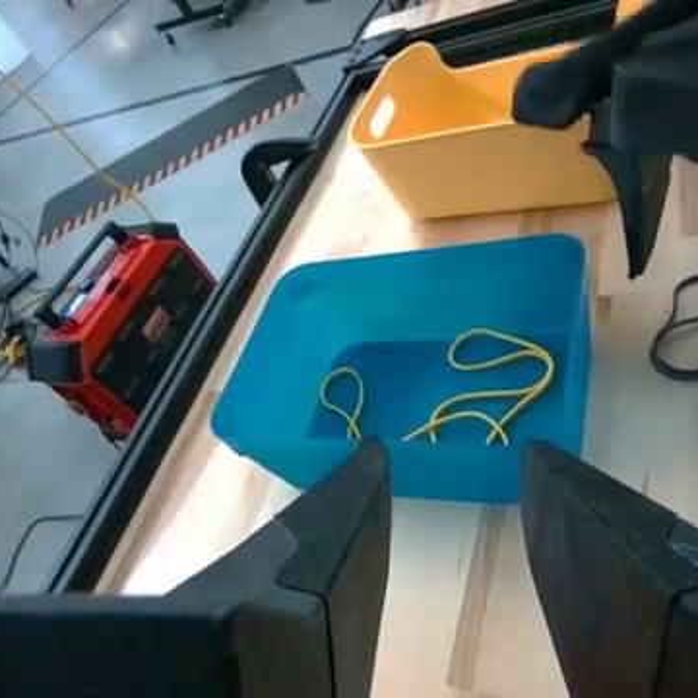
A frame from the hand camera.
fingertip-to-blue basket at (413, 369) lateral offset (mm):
left 2
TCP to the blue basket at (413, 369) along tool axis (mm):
262
